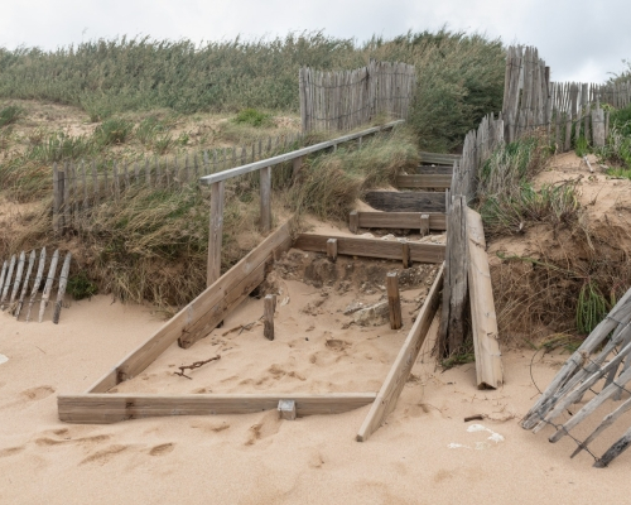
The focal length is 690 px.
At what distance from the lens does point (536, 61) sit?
30.5ft

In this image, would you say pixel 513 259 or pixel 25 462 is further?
pixel 513 259

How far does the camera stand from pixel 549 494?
9.99ft

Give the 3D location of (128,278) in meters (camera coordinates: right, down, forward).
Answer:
(-1.75, 0.24, 6.54)

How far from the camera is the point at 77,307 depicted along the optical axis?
663 centimetres

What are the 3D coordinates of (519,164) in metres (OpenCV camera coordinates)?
(2.15, -0.92, 7.21)

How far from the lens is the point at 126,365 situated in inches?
196

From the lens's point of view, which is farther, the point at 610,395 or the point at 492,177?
the point at 492,177

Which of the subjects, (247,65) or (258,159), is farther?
(247,65)

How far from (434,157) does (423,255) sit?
4896 mm

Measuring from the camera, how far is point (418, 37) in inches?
689

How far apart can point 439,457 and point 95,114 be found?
34.5 feet

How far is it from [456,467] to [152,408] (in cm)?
195

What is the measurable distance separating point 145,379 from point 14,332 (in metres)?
1.85

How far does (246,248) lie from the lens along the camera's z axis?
680 cm

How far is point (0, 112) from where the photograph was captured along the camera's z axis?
1157cm

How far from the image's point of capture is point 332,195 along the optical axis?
26.2ft

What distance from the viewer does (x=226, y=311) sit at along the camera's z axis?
6157 mm

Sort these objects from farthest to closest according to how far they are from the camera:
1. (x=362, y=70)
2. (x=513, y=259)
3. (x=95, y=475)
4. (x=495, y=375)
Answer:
(x=362, y=70) > (x=513, y=259) > (x=495, y=375) > (x=95, y=475)

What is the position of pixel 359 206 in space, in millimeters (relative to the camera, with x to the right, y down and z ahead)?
(526, -556, 8324)

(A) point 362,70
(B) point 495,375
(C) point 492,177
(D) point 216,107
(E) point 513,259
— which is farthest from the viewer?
(D) point 216,107

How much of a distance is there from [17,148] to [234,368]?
5.97 metres

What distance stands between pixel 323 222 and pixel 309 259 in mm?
851
